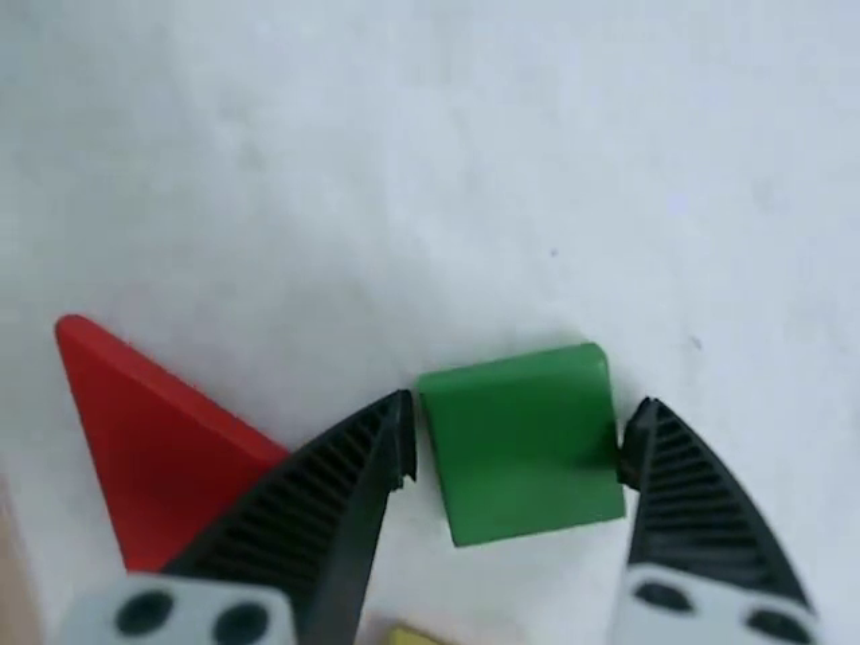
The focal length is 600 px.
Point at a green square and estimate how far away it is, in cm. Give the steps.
Location: (524, 444)
Opposite edges: (434, 461), (614, 428)
Size in pixels = √((614 - 434)² + (461 - 428)²) = 183 px
True size ≈ 3.5 cm
Depth = focal length · true size / size in pixels = 600 · 3.5 / 183 = 11.5 cm
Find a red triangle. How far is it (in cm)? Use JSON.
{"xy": [148, 430], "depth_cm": 11.5}
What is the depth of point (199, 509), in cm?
12.0
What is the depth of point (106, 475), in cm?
11.8
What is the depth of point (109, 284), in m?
0.117
